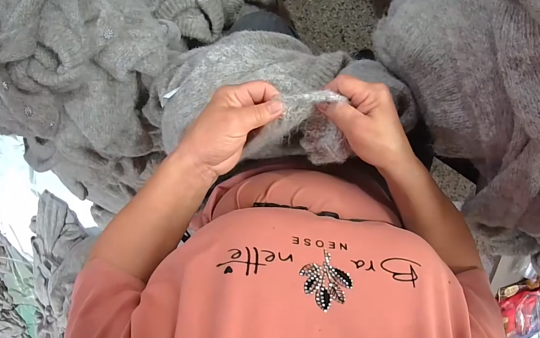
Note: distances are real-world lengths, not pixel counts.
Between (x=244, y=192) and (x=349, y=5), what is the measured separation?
2.743 ft

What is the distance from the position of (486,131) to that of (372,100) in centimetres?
13.2

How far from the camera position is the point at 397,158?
0.26 m

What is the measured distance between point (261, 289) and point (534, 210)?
1.070ft

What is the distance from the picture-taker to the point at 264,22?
441mm

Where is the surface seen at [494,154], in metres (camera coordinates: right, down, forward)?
(0.250, -0.020, 0.270)

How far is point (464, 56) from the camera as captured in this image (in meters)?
0.24

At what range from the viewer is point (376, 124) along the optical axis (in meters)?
0.25

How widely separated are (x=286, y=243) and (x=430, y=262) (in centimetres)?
12.6

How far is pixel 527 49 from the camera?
0.539 feet

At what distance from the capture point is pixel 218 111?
0.854 feet

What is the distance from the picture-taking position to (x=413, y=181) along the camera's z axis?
26.6cm

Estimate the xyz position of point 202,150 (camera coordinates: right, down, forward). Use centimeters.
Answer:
(-5.9, -1.7, 26.2)

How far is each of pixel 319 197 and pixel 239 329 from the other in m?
0.18

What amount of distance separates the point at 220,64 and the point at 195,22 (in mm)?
179

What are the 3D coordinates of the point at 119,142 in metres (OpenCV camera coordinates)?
(-0.289, -0.054, 0.527)

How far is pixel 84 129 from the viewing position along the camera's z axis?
47.5 centimetres

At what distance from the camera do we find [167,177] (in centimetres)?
27.4
